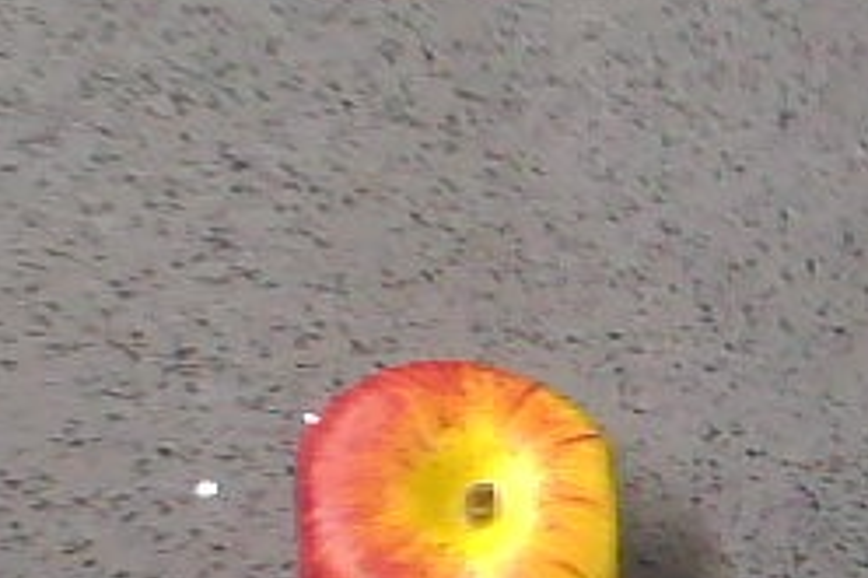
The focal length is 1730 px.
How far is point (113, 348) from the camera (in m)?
0.394
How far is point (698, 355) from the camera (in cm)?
41.5
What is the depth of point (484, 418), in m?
0.328
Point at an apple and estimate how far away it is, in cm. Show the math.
Pixel: (456, 481)
Edge pixels: (302, 551), (617, 551)
Apparent size = 617 - 302 = 315 px
True size ≈ 5.8 cm
Distance = focal length · true size / apparent size = 1730 · 5.8 / 315 = 31.9 cm
